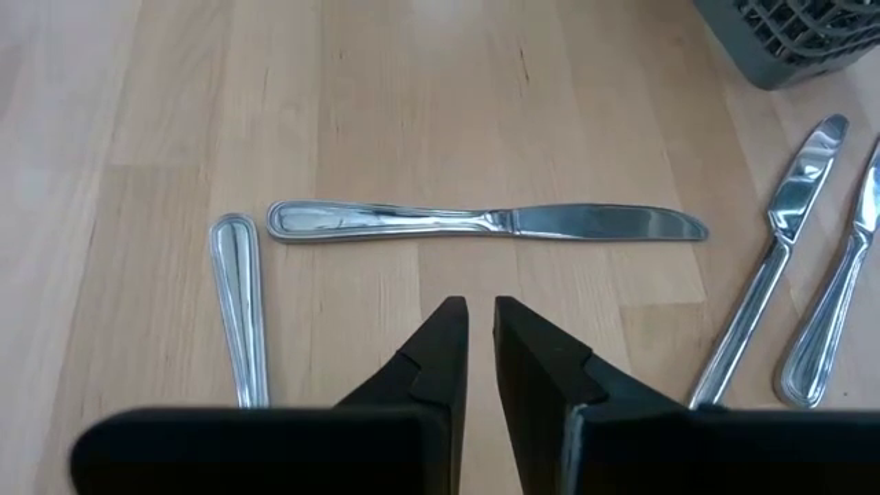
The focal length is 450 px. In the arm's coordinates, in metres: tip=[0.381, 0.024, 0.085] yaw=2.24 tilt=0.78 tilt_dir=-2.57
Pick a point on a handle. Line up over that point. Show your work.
Handle: pixel (719, 370)
Where the gripper would land: (443, 372)
Error right in the image ≈ 0.128 m
Error up in the image ≈ 0.004 m
Image right, in the arm's axes = (cos(yaw), sin(yaw)) = (cos(2.24), sin(2.24)) = (-0.620, 0.784)
Image up, in the arm's axes = (-sin(yaw), cos(yaw)) = (-0.784, -0.620)
Move = error right * image right + error up * image up = 0.128 * (-0.620, 0.784) + 0.004 * (-0.784, -0.620) = (-0.082, 0.098) m
Target = tip + move = (0.381, 0.024) + (-0.082, 0.098) = (0.299, 0.122) m
Length of the move = sqrt((-0.082)^2 + 0.098^2) = 0.128 m
Lined up already (within 0.02 m)? 0.128 >= 0.02, so no
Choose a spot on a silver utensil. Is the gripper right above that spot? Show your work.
Silver utensil: pixel (814, 158)
Where the gripper would land: (443, 372)
Error right in the image ≈ 0.216 m
Error up in the image ≈ 0.123 m
Image right, in the arm's axes = (cos(yaw), sin(yaw)) = (cos(2.24), sin(2.24)) = (-0.620, 0.784)
Image up, in the arm's axes = (-sin(yaw), cos(yaw)) = (-0.784, -0.620)
Move = error right * image right + error up * image up = 0.216 * (-0.620, 0.784) + 0.123 * (-0.784, -0.620) = (-0.230, 0.093) m
Target = tip + move = (0.381, 0.024) + (-0.230, 0.093) = (0.151, 0.117) m
Length of the move = sqrt((-0.230)^2 + 0.093^2) = 0.248 m
Lined up (within 0.02 m)? 0.248 >= 0.02, so no
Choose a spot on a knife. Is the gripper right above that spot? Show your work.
Knife: pixel (304, 220)
Where the gripper would land: (443, 372)
Error right in the image ≈ -0.064 m
Error up in the image ≈ 0.064 m
Image right, in the arm's axes = (cos(yaw), sin(yaw)) = (cos(2.24), sin(2.24)) = (-0.620, 0.784)
Image up, in the arm's axes = (-sin(yaw), cos(yaw)) = (-0.784, -0.620)
Move = error right * image right + error up * image up = -0.064 * (-0.620, 0.784) + 0.064 * (-0.784, -0.620) = (-0.010, -0.090) m
Target = tip + move = (0.381, 0.024) + (-0.010, -0.090) = (0.371, -0.066) m
Length of the move = sqrt((-0.010)^2 + (-0.090)^2) = 0.091 m
Lined up (within 0.02 m)? 0.091 >= 0.02, so no
